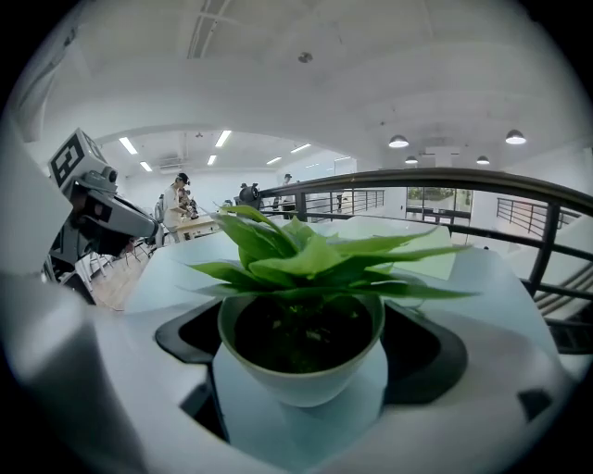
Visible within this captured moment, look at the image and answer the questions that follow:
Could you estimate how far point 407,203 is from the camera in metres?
5.842

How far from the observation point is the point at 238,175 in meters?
6.377

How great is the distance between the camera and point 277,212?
129.2 centimetres

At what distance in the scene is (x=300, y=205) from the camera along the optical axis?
1.024 metres

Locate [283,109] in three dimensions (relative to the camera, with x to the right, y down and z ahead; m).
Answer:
(-0.326, -2.459, 2.229)

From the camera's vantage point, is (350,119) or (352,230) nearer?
(352,230)

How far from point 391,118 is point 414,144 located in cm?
191.6

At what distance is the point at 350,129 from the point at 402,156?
293.7 cm

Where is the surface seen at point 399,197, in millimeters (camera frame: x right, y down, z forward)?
(4759, -1716, 5775)

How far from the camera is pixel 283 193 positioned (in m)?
1.133

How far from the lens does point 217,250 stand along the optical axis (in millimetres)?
483

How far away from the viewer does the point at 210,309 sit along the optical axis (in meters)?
0.075

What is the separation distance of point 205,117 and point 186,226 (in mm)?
1651

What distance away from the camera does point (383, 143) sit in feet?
14.444

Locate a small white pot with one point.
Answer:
[301, 376]

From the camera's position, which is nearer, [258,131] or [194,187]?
[258,131]

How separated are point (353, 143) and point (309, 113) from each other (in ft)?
6.821

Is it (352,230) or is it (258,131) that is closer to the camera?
(352,230)
